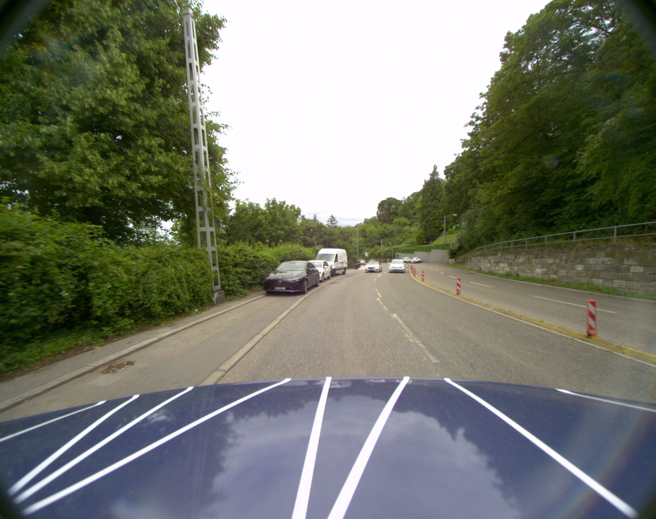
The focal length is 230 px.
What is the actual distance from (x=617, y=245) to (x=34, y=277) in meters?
17.8

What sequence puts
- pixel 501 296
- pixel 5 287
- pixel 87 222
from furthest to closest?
1. pixel 501 296
2. pixel 87 222
3. pixel 5 287

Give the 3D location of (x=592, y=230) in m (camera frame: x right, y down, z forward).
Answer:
(14.20, -1.71, 12.44)

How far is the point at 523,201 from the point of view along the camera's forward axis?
19841 millimetres

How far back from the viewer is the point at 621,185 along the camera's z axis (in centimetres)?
998

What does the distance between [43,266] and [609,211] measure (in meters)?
20.2

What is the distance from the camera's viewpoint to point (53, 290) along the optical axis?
347 cm

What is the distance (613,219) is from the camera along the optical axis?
11.4m

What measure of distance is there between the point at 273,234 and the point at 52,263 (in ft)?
64.6

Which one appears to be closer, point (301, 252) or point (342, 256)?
point (301, 252)

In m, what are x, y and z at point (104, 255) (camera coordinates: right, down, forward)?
(-4.94, -0.14, 5.07)

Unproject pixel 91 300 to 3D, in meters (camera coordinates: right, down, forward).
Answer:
(-4.15, 0.66, 4.02)

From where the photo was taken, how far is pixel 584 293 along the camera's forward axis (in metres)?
10.6

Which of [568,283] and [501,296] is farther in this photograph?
[568,283]

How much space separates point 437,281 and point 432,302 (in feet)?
27.6

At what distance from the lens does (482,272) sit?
2292cm

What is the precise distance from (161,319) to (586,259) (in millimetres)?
17281

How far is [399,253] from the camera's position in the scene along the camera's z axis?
255 ft

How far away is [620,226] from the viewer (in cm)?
1106

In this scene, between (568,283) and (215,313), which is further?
(568,283)

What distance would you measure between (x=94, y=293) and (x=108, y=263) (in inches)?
32.2

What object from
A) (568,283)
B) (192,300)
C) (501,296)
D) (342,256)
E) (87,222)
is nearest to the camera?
(192,300)

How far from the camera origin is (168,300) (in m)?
5.51
